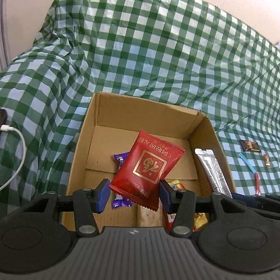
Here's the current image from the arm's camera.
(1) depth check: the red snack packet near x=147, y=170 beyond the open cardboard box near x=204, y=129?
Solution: nope
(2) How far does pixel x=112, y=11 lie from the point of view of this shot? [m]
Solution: Maybe 0.413 m.
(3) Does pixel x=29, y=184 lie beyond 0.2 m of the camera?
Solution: yep
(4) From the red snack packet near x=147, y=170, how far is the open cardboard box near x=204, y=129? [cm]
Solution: roughly 28.3 cm
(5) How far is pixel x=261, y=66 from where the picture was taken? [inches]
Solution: Maybe 20.7 in.
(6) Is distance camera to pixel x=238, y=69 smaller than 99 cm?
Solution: yep
